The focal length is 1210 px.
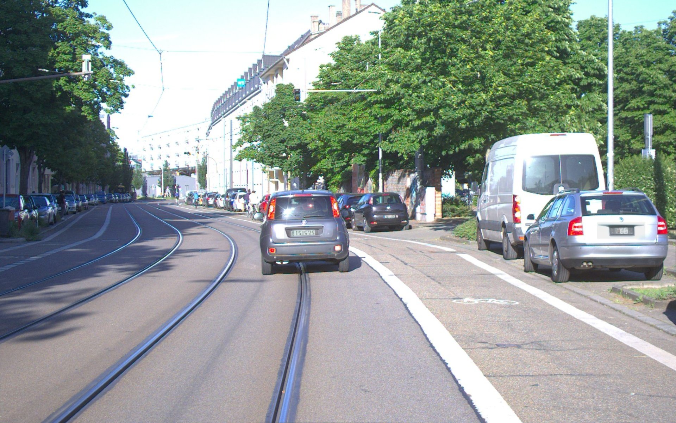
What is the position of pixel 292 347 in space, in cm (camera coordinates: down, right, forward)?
(137, -42, 1186)

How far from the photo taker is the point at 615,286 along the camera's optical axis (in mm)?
18480

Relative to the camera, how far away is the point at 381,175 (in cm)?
6341

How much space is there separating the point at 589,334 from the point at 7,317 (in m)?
6.96

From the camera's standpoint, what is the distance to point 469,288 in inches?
717

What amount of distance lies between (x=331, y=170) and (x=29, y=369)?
214 ft

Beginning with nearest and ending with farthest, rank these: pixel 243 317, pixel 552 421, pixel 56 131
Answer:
pixel 552 421 → pixel 243 317 → pixel 56 131

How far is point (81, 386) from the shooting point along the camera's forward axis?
9.53m

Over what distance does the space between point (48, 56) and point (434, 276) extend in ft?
114

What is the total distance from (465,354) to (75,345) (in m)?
3.86

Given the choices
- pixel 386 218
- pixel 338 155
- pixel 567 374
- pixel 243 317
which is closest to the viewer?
pixel 567 374

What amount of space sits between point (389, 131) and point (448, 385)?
147ft

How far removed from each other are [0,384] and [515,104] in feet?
78.9

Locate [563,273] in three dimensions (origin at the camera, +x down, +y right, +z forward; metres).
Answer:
(1.05, 3.66, 19.33)

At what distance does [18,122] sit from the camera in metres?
55.8

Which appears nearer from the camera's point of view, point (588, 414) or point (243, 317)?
point (588, 414)

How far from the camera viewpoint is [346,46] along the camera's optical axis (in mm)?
76541

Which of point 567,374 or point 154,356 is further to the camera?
point 154,356

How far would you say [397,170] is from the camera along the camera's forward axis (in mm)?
59309

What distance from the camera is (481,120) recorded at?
32.2m

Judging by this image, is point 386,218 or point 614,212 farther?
point 386,218

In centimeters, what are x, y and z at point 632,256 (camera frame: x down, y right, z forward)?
(75, 453, 1840)

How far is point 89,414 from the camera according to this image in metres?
8.45
